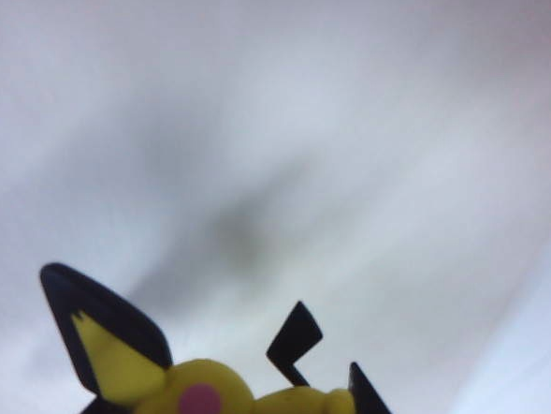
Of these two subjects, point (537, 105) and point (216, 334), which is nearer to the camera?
point (537, 105)

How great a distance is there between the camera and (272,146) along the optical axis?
11.3 cm

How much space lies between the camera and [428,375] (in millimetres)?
154

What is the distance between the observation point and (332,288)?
13.5 cm

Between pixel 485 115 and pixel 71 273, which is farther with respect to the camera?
pixel 485 115

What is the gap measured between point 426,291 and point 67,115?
116 millimetres

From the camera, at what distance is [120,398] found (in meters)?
0.084

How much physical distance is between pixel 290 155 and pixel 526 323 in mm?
106

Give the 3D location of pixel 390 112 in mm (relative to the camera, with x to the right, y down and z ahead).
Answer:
(30, -25, 111)

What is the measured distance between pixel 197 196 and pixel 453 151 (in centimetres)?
7.2

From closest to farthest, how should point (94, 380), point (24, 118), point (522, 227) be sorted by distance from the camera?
point (94, 380) → point (24, 118) → point (522, 227)

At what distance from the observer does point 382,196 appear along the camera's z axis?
122 mm

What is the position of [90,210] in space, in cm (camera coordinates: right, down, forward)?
(-5.0, 0.1, 11.6)

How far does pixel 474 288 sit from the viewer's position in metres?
0.140

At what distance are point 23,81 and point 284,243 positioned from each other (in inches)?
3.05

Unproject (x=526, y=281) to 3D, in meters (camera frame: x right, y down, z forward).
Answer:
(0.083, 0.025, 0.140)

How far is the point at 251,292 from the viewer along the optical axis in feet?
0.434

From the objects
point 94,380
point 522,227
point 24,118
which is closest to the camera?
point 94,380

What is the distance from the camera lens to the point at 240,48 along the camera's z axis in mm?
101

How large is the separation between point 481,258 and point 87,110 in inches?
4.79

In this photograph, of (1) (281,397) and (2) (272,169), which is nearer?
(1) (281,397)

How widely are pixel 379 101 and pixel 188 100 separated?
1.91 inches

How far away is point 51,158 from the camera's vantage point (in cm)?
10.9
